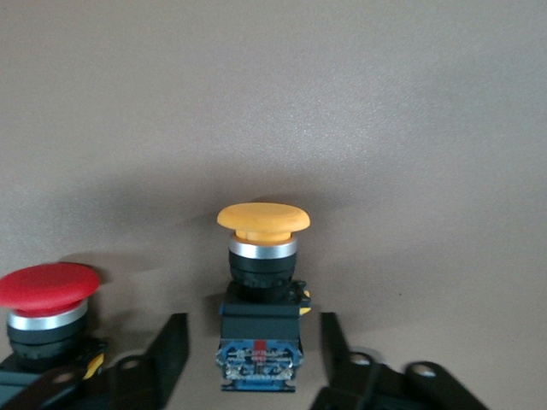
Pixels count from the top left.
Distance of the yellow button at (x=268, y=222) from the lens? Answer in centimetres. 14.3 cm
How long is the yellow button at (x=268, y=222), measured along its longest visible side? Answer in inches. 1.6 in
